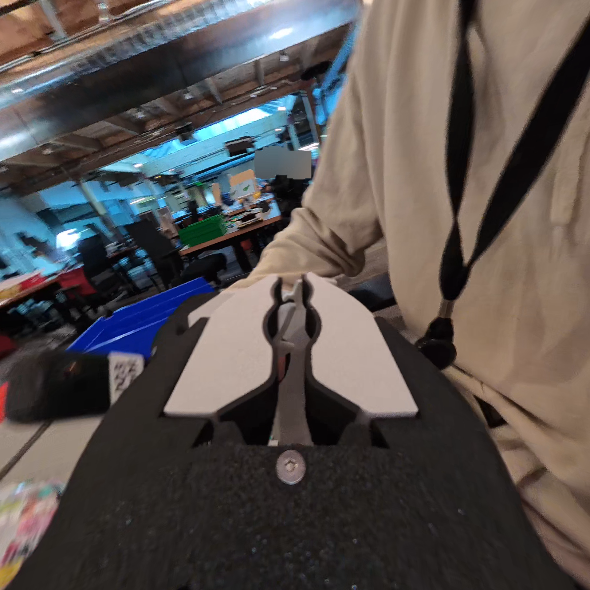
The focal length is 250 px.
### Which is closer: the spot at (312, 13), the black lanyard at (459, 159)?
black lanyard at (459, 159)

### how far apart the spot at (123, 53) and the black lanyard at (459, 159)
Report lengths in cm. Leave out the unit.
413.9

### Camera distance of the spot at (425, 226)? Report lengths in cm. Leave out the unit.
24.8

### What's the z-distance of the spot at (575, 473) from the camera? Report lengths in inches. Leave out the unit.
6.0

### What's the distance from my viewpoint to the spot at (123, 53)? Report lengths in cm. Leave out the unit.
273.1

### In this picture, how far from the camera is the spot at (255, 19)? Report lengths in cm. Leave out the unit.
306.2

